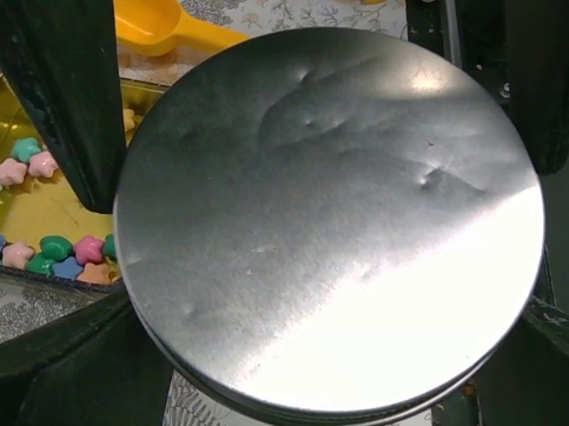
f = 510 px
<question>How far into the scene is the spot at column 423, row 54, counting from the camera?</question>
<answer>0.106 m</answer>
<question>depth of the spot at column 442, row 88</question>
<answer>0.102 m</answer>
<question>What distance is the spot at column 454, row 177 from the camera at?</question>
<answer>0.094 m</answer>
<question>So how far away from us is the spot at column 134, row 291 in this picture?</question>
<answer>0.090 m</answer>
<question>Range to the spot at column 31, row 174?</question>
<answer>0.445 m</answer>
